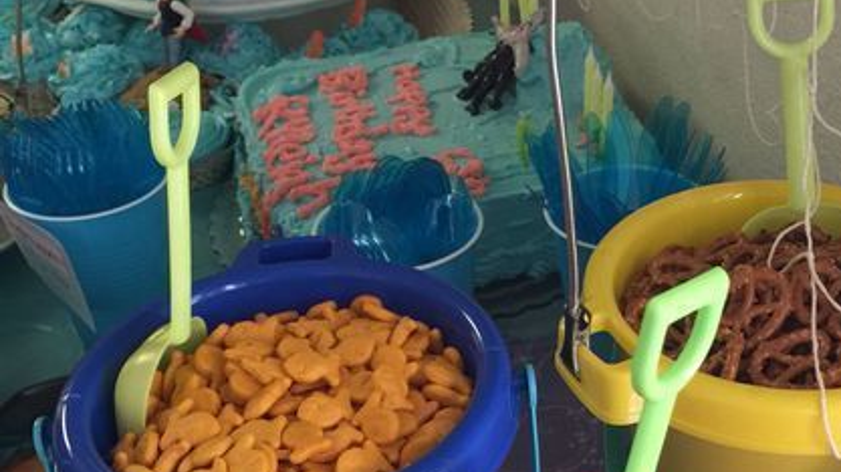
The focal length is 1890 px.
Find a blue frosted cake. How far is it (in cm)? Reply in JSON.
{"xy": [406, 122], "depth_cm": 112.7}
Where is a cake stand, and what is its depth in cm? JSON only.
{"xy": [241, 1], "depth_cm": 134.4}
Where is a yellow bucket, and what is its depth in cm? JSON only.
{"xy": [789, 424], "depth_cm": 74.3}
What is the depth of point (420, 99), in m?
1.153
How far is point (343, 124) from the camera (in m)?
1.129
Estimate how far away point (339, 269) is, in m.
0.848
